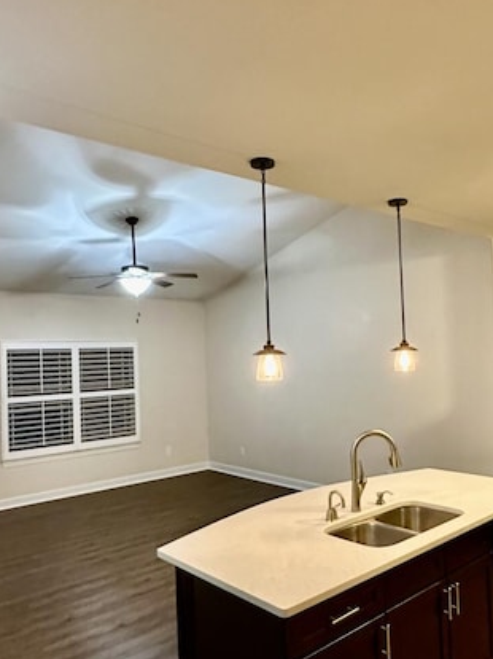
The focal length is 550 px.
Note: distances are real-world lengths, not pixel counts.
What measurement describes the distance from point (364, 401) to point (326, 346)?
0.89 meters

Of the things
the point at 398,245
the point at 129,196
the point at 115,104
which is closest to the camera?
the point at 115,104

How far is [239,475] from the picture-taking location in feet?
26.8

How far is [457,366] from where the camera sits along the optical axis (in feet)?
17.0

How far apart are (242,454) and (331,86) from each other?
6.76 meters

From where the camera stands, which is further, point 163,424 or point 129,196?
point 163,424

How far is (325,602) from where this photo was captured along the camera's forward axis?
194cm

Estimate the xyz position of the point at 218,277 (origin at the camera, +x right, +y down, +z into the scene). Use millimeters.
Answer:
(-330, -706, 7902)

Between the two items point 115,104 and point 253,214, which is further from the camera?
point 253,214

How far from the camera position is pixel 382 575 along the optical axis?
2.13m

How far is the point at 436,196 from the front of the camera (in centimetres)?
335

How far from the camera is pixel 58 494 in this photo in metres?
7.36

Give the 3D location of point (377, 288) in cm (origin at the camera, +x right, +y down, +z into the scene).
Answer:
(152, -45, 615)

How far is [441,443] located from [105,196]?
12.8 ft

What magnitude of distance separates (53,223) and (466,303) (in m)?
3.94

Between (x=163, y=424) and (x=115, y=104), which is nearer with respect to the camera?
(x=115, y=104)

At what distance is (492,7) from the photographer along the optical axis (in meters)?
1.47

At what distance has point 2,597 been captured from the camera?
432cm

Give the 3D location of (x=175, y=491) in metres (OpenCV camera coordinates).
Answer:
(-0.88, 2.15, 7.45)

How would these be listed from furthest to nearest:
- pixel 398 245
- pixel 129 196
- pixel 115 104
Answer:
pixel 398 245 > pixel 129 196 > pixel 115 104

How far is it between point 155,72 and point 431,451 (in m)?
4.73

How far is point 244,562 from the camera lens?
7.12 ft

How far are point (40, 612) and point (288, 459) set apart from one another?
12.9 feet
